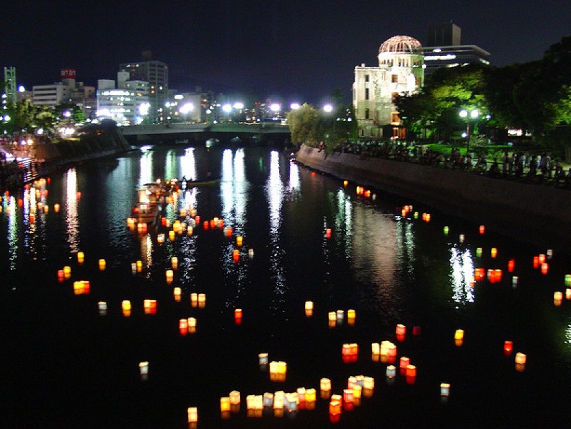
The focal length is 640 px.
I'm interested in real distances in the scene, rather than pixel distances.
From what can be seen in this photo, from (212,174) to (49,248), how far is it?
43.3 metres

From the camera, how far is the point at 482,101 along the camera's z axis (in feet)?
228

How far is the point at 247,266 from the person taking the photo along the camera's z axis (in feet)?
93.3

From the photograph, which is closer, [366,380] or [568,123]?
[366,380]

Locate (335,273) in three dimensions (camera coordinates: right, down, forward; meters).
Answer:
(2.15, 2.52, 27.26)

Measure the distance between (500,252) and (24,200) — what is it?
3597 cm

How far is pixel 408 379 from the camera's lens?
1651 cm

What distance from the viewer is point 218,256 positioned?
3038 cm

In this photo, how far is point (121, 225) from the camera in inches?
1522

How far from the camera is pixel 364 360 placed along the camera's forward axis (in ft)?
57.9

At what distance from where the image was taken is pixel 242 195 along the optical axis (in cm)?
5403

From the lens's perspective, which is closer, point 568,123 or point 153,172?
point 568,123

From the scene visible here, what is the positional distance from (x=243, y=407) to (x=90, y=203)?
1444 inches

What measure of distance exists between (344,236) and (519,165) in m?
11.4

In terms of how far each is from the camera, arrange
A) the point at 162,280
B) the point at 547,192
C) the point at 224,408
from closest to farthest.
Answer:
the point at 224,408 → the point at 162,280 → the point at 547,192

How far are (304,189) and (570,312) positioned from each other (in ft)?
125

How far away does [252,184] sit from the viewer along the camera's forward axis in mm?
62874

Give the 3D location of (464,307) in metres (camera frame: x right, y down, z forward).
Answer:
(6.30, 3.25, 22.46)

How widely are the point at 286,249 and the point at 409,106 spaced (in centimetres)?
5226

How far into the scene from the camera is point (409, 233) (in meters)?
36.3

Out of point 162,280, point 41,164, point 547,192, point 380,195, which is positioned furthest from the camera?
point 41,164

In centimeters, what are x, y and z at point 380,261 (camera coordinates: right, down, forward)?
(444, 216, 2965)

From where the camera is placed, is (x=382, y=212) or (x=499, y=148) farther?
(x=499, y=148)
